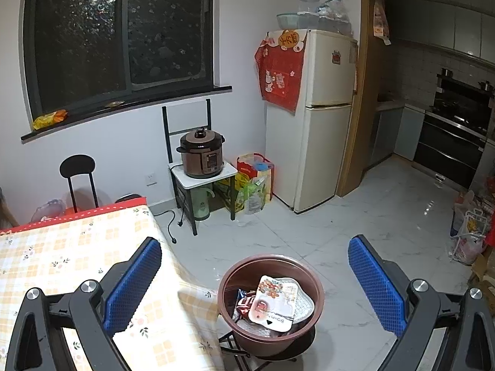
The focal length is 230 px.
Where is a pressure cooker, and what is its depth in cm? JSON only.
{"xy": [202, 154], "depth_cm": 136.1}
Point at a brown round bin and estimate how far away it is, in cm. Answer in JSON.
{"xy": [239, 329], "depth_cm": 40.7}
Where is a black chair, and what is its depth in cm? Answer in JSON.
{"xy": [78, 165], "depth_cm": 101.4}
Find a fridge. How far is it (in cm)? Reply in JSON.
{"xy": [318, 116], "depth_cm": 145.7}
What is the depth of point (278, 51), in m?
1.47
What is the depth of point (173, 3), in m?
1.27
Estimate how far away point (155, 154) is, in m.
1.58
